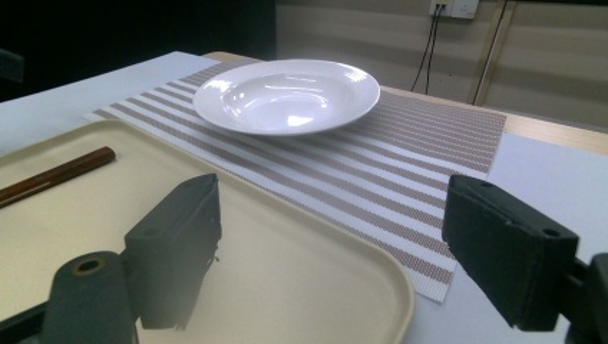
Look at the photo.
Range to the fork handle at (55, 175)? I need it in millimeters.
274 mm.
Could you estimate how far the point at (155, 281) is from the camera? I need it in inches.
2.6 in.
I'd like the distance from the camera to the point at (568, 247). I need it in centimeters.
5.4 cm.
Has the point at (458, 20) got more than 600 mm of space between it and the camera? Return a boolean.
True
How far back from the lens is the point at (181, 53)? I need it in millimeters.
611 mm.
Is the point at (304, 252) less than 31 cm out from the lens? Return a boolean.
True
